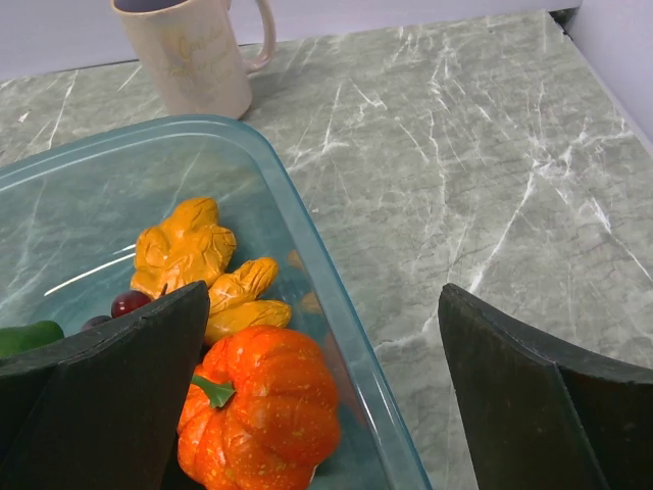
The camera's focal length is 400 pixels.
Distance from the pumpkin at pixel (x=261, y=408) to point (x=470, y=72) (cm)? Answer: about 37.3 centimeters
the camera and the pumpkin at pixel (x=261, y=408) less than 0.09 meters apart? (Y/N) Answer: N
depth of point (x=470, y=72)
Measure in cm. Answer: about 39.9 centimeters
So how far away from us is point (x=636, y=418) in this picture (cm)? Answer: about 5.1 centimeters
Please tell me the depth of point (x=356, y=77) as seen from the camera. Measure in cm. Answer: about 41.7 centimeters
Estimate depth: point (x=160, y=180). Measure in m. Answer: about 0.297 meters
